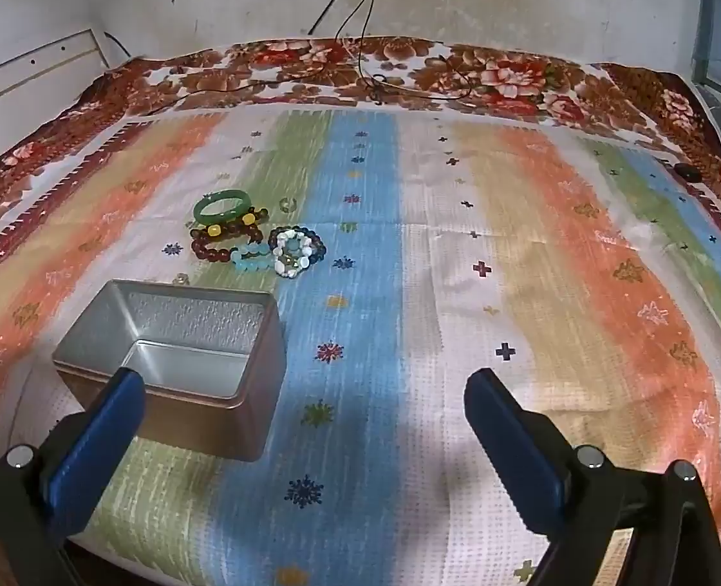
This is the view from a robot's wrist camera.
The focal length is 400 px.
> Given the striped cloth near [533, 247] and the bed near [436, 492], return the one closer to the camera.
the bed
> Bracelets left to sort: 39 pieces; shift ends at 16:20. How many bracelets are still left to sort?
There are 39 pieces left to sort.
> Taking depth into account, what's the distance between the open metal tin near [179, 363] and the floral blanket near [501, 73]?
981 mm
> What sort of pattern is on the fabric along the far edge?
It has a pattern of large flowers in reds, browns and white.
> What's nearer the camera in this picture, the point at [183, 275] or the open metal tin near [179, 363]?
the open metal tin near [179, 363]
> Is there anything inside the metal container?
No, the metal container is empty.
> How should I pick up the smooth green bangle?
Gently, without knocking it.
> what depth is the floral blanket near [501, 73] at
858 mm
